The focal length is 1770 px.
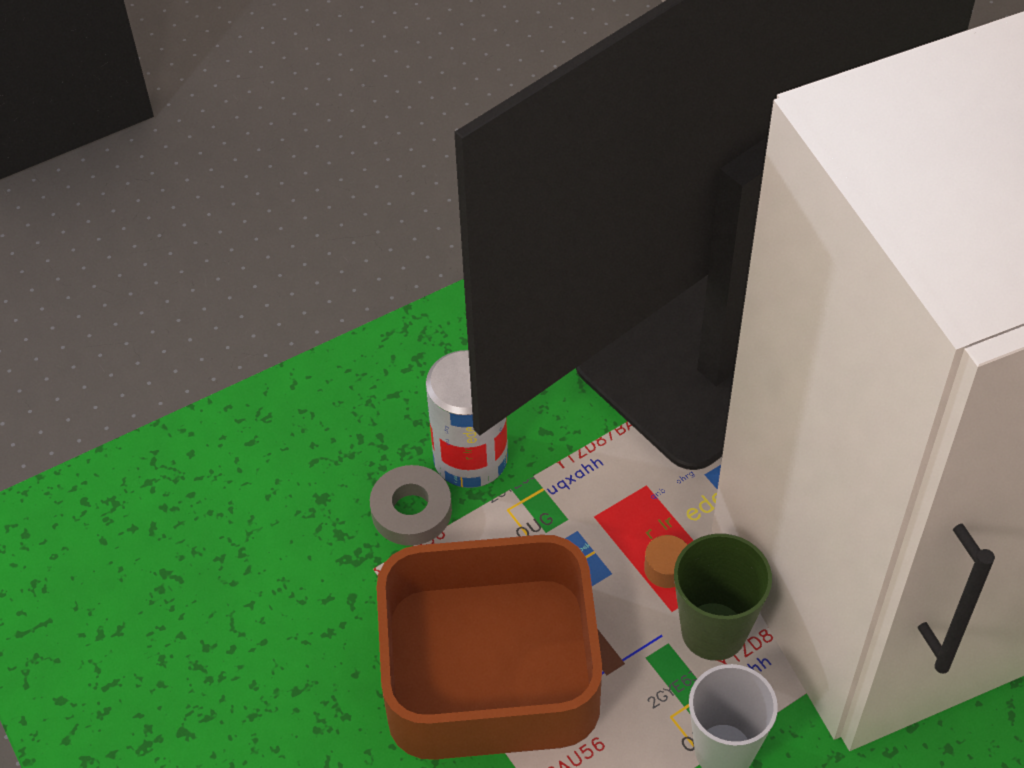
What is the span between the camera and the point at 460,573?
147.2 cm

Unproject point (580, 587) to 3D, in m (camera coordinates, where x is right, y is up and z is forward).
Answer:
(0.056, -0.167, 1.447)

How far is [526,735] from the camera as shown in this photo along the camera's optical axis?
138.4 centimetres

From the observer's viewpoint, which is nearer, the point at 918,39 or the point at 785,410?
the point at 785,410

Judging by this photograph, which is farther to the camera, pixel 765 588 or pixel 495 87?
pixel 495 87

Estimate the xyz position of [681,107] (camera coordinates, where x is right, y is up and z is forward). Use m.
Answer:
(0.124, 0.203, 1.294)

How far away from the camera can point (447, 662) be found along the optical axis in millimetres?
1452

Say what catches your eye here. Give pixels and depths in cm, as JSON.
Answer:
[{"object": "cylinder", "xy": [662, 559], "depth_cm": 148.1}, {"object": "bin", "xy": [488, 646], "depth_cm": 146.0}]

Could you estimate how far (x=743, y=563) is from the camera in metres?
1.426

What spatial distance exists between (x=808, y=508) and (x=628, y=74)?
34.0 cm

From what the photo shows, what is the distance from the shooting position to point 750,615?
54.21 inches

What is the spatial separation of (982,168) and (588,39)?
1.743 metres

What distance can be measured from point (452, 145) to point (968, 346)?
1706mm

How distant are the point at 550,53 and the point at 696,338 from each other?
1.202 meters

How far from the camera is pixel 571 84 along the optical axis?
1.177m

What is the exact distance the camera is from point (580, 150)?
1.238m

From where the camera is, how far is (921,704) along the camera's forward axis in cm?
138.5

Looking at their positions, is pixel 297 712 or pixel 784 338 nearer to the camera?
pixel 784 338
